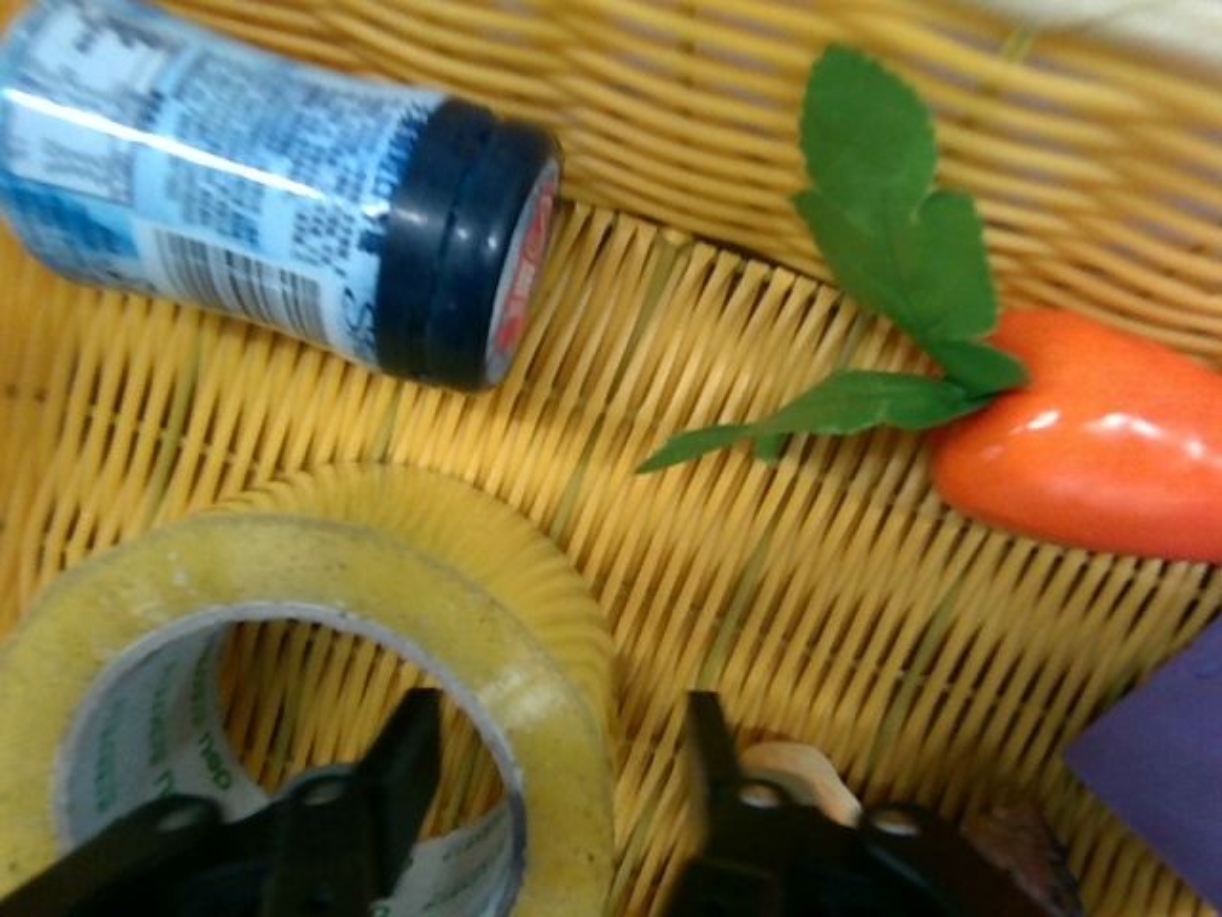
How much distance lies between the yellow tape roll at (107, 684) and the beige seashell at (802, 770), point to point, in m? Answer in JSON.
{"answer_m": 0.134}

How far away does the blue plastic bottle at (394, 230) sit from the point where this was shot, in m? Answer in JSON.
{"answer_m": 0.109}

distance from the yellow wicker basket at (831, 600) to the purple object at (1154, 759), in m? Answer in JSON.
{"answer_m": 0.069}

